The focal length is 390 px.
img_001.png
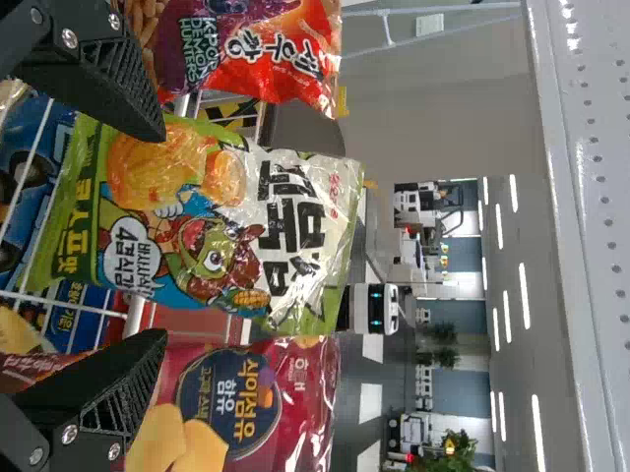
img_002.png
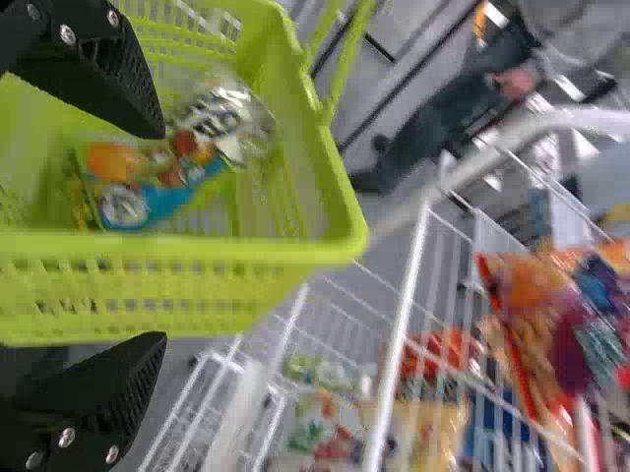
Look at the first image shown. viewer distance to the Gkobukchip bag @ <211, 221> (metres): 0.28
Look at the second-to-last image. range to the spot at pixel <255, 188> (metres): 0.29
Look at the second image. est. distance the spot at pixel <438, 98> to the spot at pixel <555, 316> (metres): 1.38
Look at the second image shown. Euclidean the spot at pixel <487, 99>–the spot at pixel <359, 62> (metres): 1.23
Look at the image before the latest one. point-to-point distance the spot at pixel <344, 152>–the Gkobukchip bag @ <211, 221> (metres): 1.81
